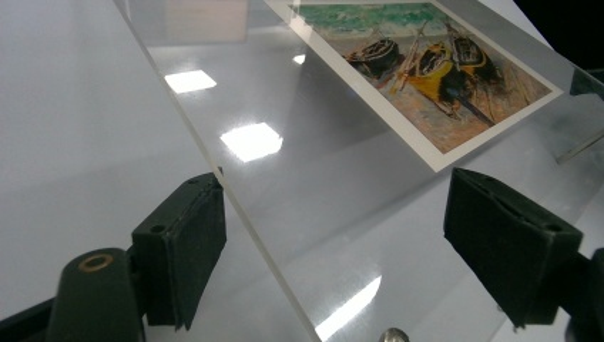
### How far does pixel (409,319) sit from pixel (235,66) (millimetres)?
164 millimetres.

### Could you work out the distance between pixel (178,23) and pixel (133,52) (millimetres)?
35 millimetres.

### How far from the camera would you say pixel (235,66) is (millimetres)?
178 millimetres.

